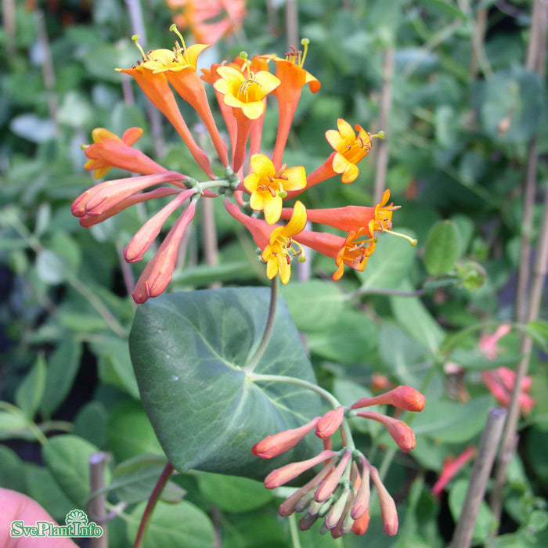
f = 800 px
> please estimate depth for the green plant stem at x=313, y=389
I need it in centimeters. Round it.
About 22 cm.
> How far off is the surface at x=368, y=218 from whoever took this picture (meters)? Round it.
About 0.21 m.
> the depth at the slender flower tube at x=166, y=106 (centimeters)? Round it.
About 23 cm.
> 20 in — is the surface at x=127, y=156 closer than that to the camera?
Yes.
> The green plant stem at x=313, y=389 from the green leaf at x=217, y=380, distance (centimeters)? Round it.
About 3 cm.
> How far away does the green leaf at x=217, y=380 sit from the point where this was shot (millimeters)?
About 226 mm.
